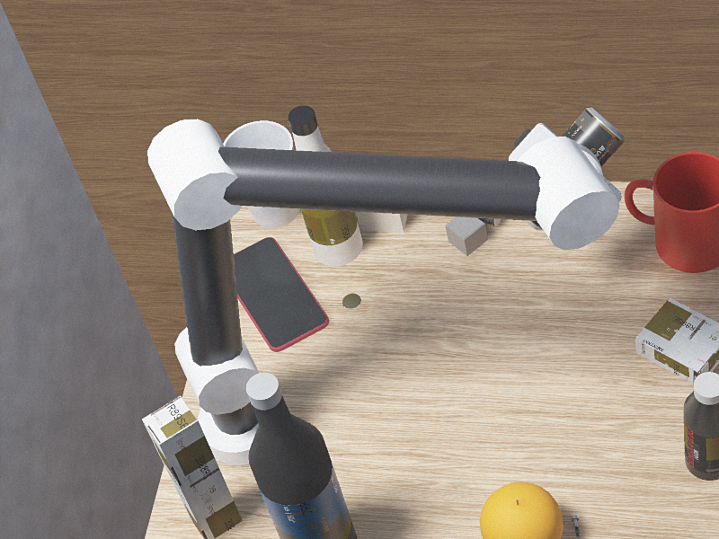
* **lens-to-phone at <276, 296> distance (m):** 1.97
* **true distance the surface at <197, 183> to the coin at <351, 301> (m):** 0.48
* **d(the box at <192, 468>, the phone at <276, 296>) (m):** 0.34
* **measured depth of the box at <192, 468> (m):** 1.68
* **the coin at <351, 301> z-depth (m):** 1.95
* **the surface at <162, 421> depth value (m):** 1.64
